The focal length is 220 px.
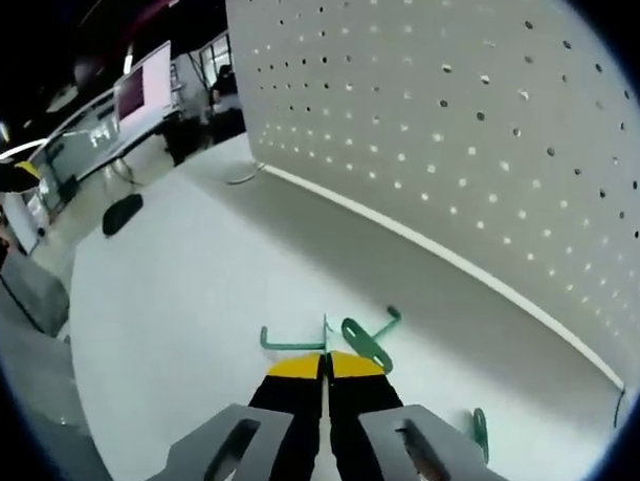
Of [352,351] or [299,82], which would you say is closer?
[352,351]

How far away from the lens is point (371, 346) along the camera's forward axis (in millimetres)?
120

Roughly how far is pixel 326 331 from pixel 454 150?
15.3 centimetres

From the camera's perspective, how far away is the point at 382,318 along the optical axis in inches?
5.77

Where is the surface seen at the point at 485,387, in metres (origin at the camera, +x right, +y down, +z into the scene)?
(0.114, 0.100, 0.095)

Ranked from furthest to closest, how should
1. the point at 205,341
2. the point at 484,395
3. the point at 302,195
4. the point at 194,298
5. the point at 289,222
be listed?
the point at 302,195, the point at 289,222, the point at 194,298, the point at 205,341, the point at 484,395

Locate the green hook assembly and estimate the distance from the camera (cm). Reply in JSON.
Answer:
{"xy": [365, 344], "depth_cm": 12.3}

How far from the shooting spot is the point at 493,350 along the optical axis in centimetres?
11.2

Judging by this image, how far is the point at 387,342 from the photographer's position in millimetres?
133

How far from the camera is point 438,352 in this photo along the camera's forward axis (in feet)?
0.400

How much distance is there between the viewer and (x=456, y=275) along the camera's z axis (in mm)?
165

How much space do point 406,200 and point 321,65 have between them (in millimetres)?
143

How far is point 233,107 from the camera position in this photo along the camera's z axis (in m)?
2.091

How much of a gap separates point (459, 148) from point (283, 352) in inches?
7.20

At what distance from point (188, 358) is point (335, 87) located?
248 millimetres

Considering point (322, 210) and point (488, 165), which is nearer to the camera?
point (488, 165)

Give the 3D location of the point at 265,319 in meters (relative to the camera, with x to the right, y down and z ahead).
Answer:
(-0.040, 0.057, 0.153)

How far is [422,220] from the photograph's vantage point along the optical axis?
0.589 ft

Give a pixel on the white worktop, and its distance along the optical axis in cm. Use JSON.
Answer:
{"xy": [174, 304], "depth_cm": 16.3}
